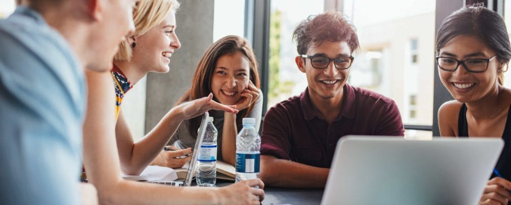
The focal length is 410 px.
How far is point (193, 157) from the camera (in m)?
1.34
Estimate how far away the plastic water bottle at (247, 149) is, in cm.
141.8
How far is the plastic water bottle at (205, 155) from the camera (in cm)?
159.2
